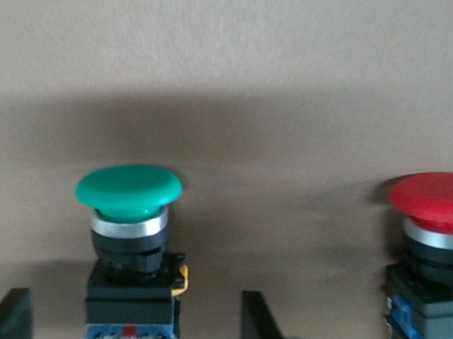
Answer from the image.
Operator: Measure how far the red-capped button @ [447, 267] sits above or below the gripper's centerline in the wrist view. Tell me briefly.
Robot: A correction of 2.2cm up.
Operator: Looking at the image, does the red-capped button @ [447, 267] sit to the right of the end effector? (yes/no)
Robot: Yes
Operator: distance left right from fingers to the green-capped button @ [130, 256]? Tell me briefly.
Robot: Estimate: 0.3cm left.
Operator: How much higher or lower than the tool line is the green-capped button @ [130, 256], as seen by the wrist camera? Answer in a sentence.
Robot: Go 2.3cm up.
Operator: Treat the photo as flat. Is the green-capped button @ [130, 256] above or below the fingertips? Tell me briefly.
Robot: In the photo, the green-capped button @ [130, 256] is above the fingertips.
